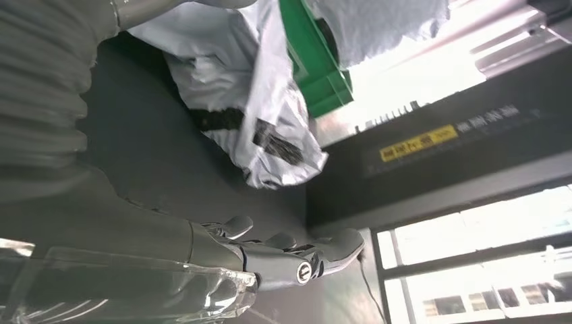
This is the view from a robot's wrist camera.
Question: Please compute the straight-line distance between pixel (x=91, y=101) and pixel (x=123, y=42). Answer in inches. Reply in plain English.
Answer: The distance separating pixel (x=91, y=101) and pixel (x=123, y=42) is roughly 2.8 inches.

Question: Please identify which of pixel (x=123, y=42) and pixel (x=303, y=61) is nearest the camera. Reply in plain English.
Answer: Between pixel (x=123, y=42) and pixel (x=303, y=61), the one more in the foreground is pixel (x=123, y=42).

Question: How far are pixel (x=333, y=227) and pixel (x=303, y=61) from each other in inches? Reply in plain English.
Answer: The straight-line distance between pixel (x=333, y=227) and pixel (x=303, y=61) is 15.1 inches.

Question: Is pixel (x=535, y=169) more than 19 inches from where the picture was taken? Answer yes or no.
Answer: No

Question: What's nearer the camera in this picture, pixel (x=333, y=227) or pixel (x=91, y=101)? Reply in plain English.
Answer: Of pixel (x=91, y=101) and pixel (x=333, y=227), the one nearer the lens is pixel (x=91, y=101).

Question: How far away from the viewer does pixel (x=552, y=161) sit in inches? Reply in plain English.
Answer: The photo places pixel (x=552, y=161) at a depth of 11.4 inches.

